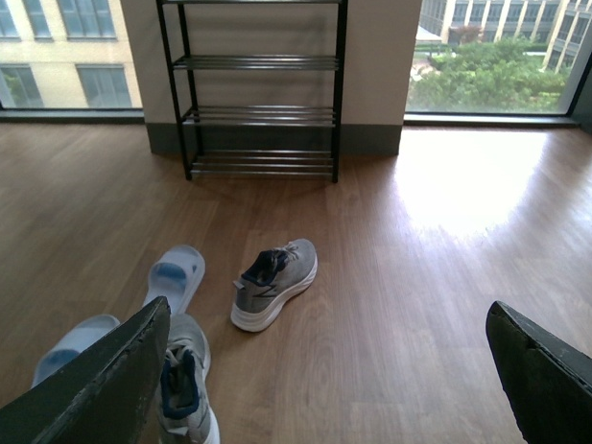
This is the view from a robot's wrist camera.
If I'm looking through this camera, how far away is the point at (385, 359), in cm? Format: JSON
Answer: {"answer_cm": 66.8}
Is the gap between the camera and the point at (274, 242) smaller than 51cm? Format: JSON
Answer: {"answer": false}
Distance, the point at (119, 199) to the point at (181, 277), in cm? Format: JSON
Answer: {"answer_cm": 47.7}
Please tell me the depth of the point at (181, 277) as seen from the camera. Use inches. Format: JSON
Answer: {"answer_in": 30.9}
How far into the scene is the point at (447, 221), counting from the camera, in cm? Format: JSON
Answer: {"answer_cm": 104.5}
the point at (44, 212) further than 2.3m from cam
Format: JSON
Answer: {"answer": false}
